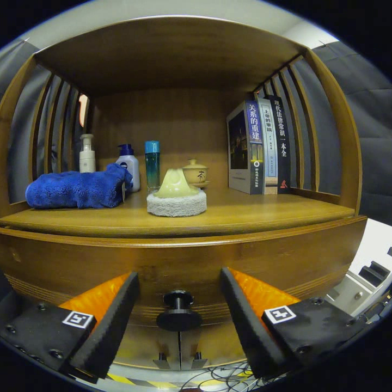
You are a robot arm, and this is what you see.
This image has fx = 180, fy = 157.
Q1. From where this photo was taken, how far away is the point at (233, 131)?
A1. 447 mm

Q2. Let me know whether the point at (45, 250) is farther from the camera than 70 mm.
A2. Yep

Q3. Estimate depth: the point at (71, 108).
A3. 353 mm

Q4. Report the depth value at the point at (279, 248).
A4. 154 mm

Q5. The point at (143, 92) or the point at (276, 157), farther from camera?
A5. The point at (143, 92)

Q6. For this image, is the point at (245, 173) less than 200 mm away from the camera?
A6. Nope

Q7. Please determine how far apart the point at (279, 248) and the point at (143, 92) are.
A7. 622 mm

